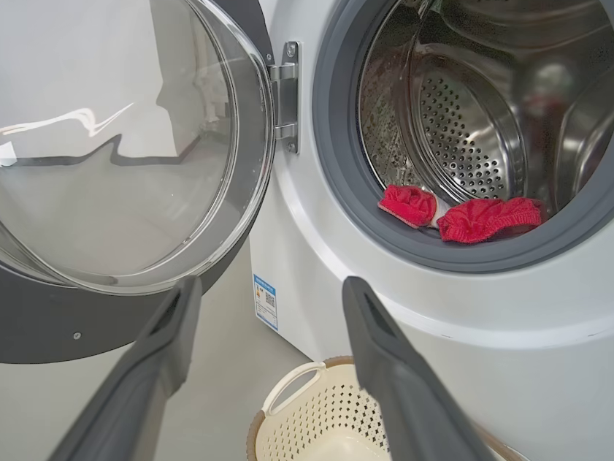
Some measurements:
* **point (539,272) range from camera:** 14.3 inches.
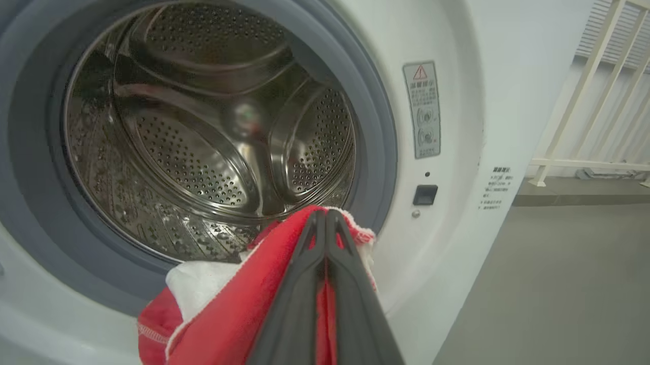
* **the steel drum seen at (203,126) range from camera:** 20.4 inches.
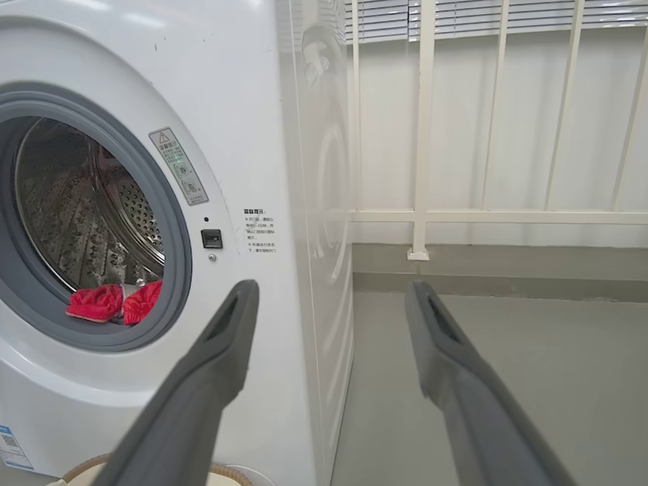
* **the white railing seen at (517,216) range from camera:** 49.4 inches.
